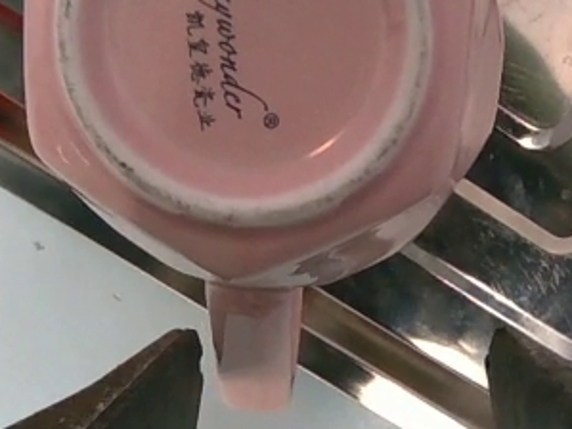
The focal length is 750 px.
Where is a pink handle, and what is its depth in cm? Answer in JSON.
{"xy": [257, 322], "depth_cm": 13.8}
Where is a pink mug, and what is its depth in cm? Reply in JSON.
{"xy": [266, 25], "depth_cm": 9.6}
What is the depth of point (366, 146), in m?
0.098
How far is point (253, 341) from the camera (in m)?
0.142
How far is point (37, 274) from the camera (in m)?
0.215
